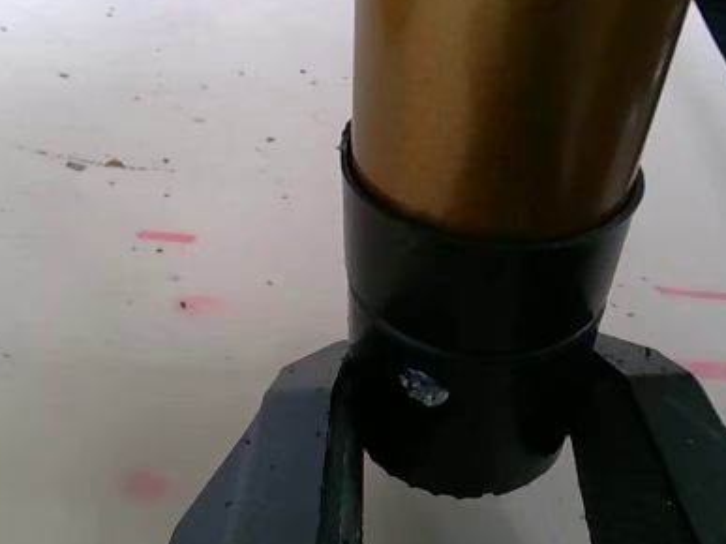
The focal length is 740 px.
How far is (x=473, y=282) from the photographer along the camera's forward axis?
0.067m

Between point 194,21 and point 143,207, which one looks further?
point 194,21

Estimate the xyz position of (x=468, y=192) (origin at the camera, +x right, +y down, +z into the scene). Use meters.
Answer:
(0.009, -0.007, 0.063)

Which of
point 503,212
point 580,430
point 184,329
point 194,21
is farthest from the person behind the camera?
point 194,21

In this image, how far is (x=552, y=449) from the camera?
0.291 ft

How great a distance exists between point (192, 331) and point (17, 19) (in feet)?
0.395

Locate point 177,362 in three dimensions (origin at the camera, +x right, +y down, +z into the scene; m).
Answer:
(-0.030, 0.015, 0.122)

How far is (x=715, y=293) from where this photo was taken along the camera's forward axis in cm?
14.7

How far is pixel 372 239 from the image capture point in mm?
71

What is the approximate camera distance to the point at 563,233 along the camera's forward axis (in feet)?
0.215

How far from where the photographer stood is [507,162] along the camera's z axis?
0.061m

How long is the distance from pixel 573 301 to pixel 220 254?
85 mm

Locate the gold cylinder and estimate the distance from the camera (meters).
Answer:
[513,23], 0.055 meters

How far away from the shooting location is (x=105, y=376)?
120 millimetres

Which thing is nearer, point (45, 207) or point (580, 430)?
point (580, 430)

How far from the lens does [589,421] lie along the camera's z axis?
0.083 meters

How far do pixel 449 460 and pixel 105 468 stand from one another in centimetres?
5.2

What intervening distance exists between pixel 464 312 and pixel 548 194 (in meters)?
0.014
